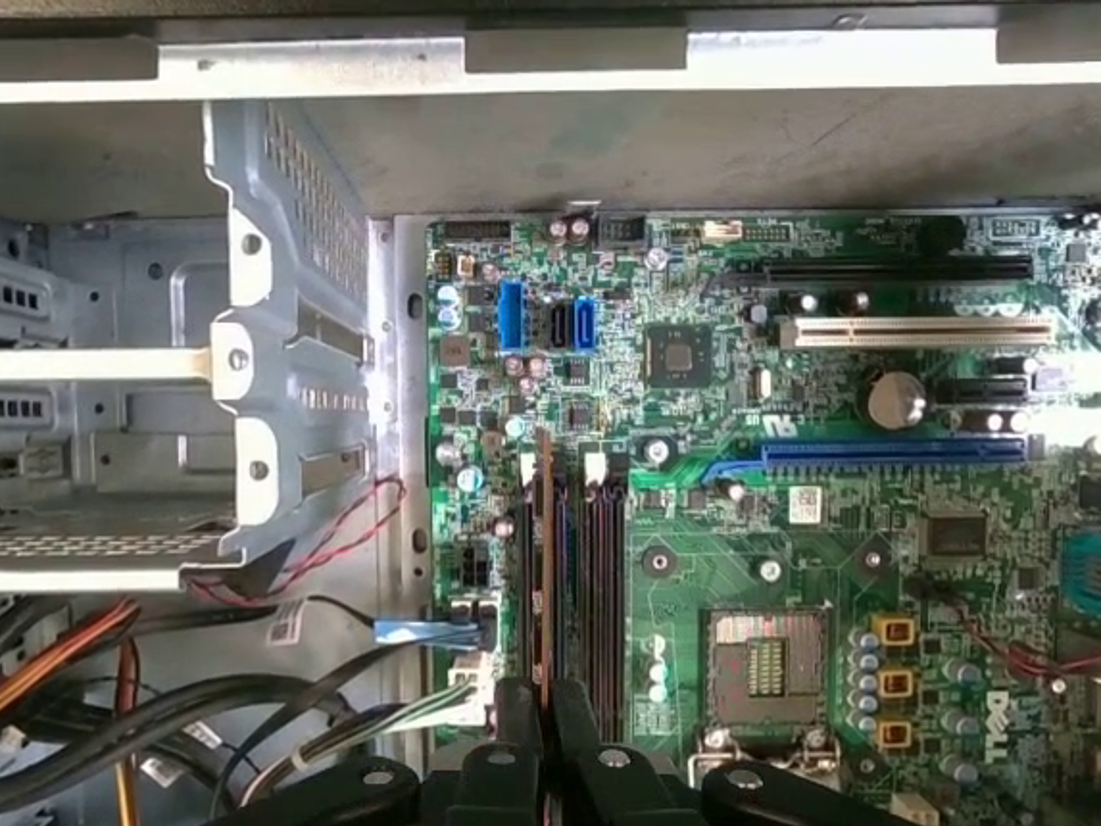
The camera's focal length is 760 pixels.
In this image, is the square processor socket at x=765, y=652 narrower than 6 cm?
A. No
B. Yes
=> B
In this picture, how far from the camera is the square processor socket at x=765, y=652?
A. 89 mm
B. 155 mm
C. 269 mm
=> C
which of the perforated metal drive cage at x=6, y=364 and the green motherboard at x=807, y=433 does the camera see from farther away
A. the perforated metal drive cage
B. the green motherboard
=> B
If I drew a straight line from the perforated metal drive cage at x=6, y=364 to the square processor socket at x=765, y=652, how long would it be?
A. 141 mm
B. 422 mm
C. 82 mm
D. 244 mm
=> D
